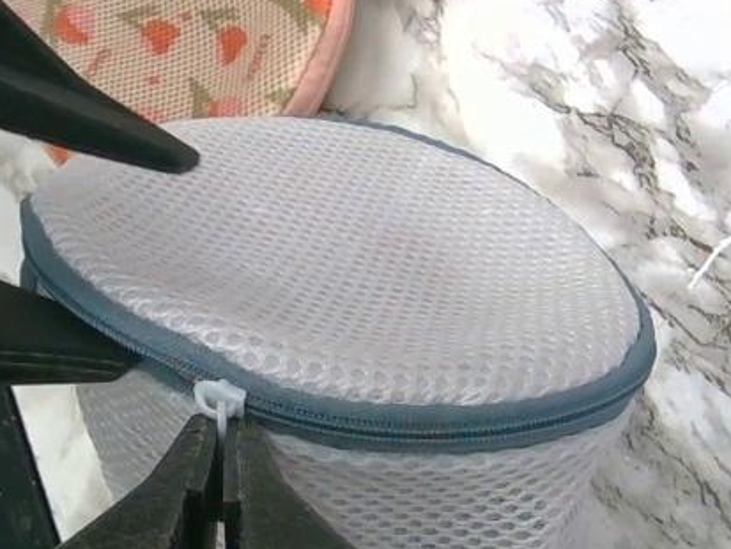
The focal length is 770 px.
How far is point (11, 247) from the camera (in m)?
0.439
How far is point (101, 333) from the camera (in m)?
0.157
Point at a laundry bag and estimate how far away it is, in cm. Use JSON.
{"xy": [186, 0], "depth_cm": 37.2}
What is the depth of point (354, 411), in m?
0.140
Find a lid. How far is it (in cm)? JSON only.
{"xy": [342, 271], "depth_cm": 17.2}
